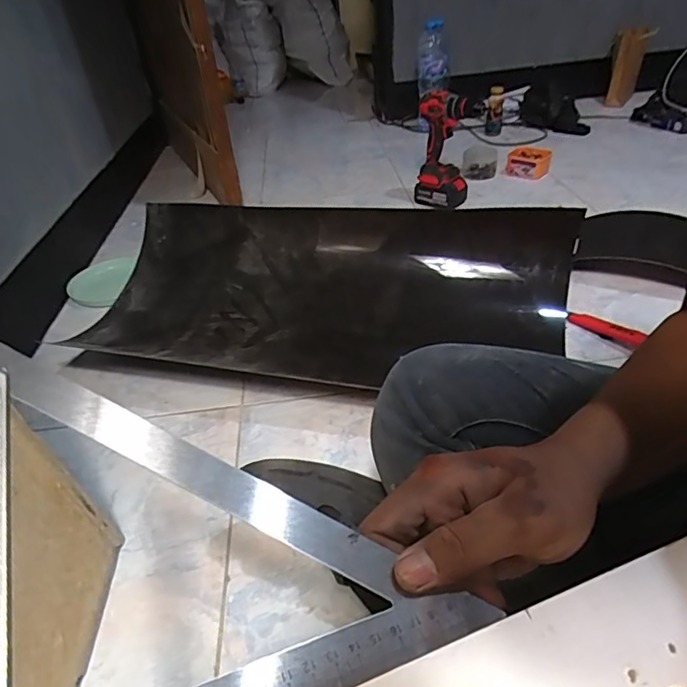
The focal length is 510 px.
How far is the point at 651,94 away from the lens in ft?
6.480

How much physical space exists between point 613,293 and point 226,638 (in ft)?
2.719

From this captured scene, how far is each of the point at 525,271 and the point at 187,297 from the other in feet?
1.981

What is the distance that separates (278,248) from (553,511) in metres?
0.787

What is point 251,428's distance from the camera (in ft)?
2.391

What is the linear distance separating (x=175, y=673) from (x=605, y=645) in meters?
0.405

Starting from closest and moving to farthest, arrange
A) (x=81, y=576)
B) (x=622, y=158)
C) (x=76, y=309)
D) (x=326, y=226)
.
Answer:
(x=81, y=576)
(x=326, y=226)
(x=76, y=309)
(x=622, y=158)

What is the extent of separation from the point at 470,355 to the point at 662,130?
5.505 feet

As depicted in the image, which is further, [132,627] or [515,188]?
[515,188]

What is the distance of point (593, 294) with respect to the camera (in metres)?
0.927

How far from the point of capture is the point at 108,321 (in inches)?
35.32

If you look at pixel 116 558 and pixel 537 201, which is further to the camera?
pixel 537 201

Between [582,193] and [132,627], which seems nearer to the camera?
[132,627]

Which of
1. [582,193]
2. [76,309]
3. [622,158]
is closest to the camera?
[76,309]

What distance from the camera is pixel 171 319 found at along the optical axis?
35.90 inches

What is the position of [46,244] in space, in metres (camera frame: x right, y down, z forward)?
(-0.622, -0.207, 1.079)

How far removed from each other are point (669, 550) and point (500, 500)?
0.110 metres

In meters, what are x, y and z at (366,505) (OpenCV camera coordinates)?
(0.022, 0.155, 0.493)

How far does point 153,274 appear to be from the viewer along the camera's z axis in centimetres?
98.4

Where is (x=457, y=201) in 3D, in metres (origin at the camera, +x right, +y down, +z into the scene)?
(0.289, -0.362, 1.306)

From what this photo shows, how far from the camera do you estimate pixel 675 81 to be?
197.1 cm

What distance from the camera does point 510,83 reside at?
1953 mm

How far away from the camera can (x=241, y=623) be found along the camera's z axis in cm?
51.1
